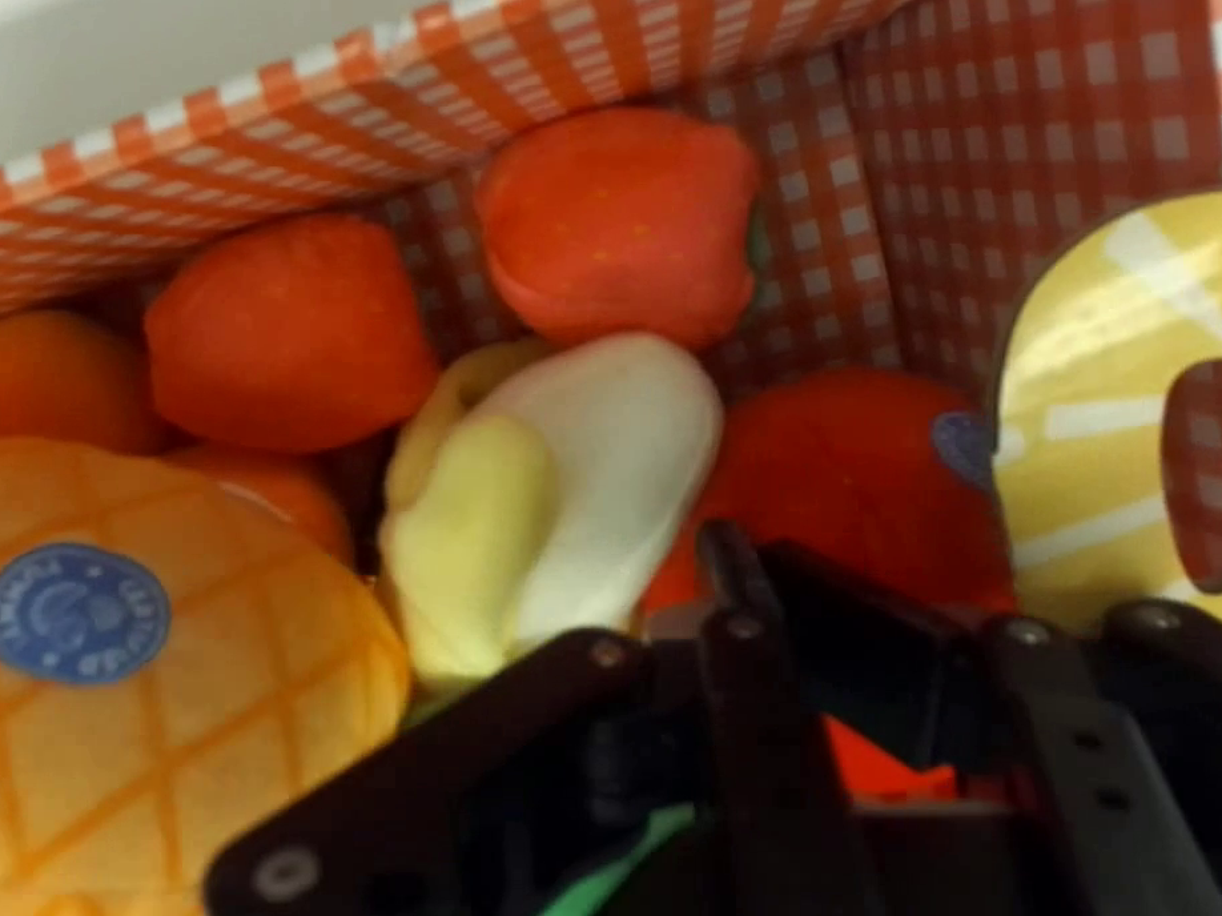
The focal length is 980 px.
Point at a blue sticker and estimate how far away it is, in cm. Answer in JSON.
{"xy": [77, 602], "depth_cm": 14.0}
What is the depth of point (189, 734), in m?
0.138
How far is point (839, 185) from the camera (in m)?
0.221
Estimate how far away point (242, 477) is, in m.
0.189
